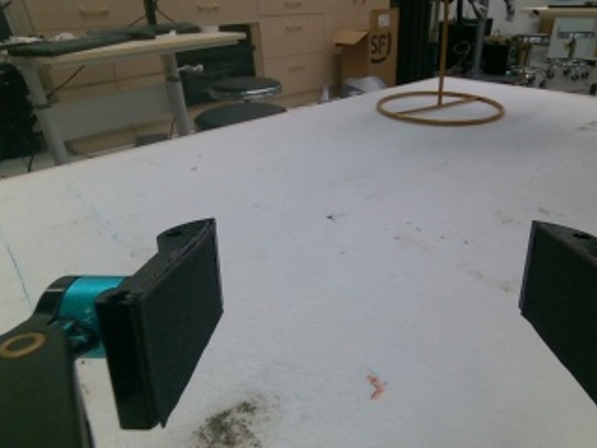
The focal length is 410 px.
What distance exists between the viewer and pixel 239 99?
5.726ft

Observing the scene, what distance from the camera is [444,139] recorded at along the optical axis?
1.325ft

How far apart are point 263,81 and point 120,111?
64.2cm

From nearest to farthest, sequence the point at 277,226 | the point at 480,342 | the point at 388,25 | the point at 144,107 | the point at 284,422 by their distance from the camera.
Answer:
the point at 284,422
the point at 480,342
the point at 277,226
the point at 144,107
the point at 388,25

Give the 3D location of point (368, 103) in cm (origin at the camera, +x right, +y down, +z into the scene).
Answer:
(9.6, -16.4, 54.5)

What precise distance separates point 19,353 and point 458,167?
0.339m

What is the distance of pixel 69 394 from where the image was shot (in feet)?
0.173

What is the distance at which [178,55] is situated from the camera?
2290mm

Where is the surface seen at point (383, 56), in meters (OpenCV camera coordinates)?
(0.626, -1.226, 2.923)

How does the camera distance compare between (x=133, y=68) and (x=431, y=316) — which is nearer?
(x=431, y=316)

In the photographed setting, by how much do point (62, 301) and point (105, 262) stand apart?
0.594 ft

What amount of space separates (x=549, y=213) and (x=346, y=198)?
0.463ft

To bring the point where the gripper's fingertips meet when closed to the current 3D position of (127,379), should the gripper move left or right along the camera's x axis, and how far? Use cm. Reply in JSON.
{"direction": "left", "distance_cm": 4.8}

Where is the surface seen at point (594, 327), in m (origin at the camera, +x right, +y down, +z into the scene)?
(0.056, 0.020, 0.072)

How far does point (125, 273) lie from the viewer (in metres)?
0.237

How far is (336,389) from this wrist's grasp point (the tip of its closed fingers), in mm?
73

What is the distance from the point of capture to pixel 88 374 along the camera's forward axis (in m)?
0.175

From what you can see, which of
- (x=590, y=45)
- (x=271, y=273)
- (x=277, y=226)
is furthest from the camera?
(x=590, y=45)

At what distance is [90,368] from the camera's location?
17.7 cm

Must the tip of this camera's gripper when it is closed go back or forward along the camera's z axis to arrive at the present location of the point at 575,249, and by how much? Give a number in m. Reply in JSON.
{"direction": "back", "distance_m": 0.035}

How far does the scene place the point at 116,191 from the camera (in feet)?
1.110

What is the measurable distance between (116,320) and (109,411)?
4.41 inches

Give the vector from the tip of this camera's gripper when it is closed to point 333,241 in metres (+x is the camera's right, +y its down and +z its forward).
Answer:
(0.003, 0.003, 0.138)

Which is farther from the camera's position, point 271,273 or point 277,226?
point 277,226

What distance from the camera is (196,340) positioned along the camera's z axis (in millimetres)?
91

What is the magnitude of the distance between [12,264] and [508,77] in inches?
152.73

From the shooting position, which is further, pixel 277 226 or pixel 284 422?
pixel 277 226
